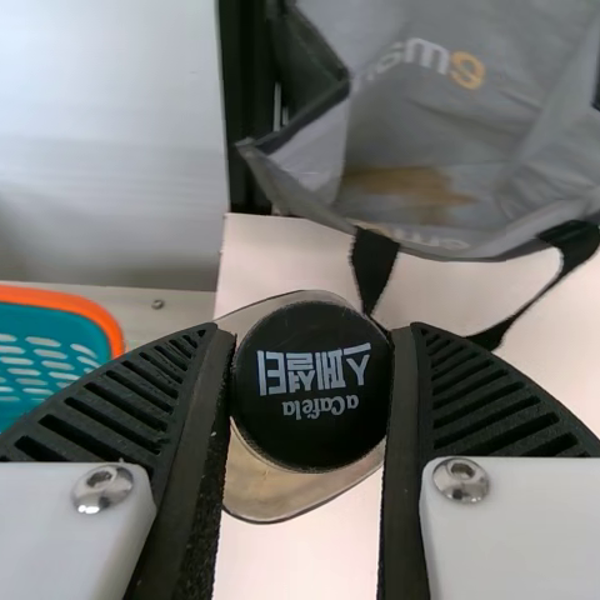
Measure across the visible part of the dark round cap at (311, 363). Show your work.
True size ≈ 3.8 cm
Edge pixels: (311, 301), (311, 469)
Size in the image = 469 - 301 = 168 px
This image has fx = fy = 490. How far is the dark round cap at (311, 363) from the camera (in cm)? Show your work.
Depth = focal length · true size / size in the image = 490 · 3.8 / 168 = 11.1 cm
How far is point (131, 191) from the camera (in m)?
0.683
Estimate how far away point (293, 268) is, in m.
0.445
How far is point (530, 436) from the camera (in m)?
0.084
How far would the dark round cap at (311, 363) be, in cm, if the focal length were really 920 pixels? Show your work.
Depth = focal length · true size / size in the image = 920 · 3.8 / 168 = 20.8 cm
